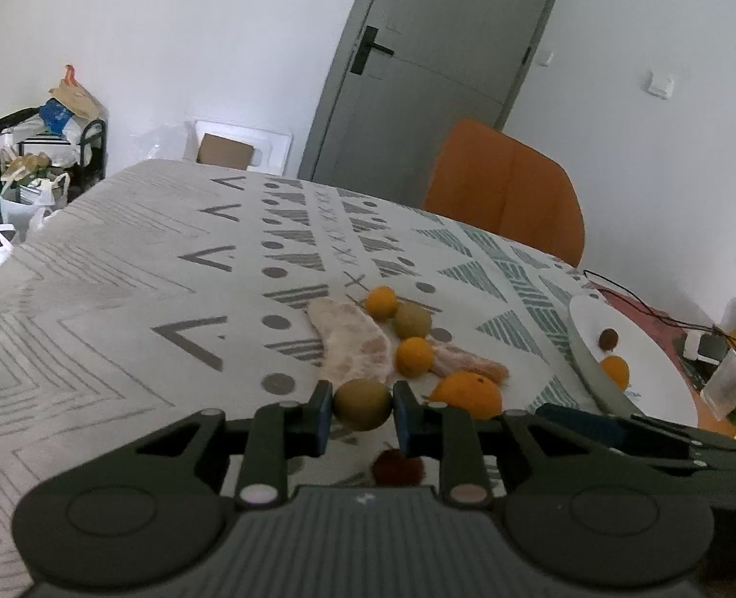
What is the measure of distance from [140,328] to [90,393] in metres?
0.052

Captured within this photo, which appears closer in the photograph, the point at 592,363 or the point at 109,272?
the point at 109,272

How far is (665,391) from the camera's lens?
0.963ft

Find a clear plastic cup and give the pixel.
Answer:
[727, 388]

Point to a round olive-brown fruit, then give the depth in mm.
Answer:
(362, 407), 132 mm

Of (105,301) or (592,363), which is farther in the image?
(592,363)

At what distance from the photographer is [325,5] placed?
44.23 inches

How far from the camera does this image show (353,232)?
0.357 meters

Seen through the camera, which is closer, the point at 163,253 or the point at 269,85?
the point at 163,253

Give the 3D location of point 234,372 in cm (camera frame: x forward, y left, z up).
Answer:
(17.9, 7.1, -3.9)

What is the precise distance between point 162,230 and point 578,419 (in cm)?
32.7

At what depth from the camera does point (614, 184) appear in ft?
3.109

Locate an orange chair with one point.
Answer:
(508, 195)

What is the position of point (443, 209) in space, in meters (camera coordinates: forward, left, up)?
(0.681, -0.149, 0.176)

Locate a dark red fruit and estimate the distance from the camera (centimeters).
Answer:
(397,467), 15.0 centimeters

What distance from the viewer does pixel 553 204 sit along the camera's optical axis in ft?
2.604

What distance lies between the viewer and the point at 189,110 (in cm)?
129.3

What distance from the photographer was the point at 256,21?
1120 mm

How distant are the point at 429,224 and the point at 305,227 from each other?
7.33 inches

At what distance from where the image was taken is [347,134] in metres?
1.507

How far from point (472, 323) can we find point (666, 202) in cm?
95.9
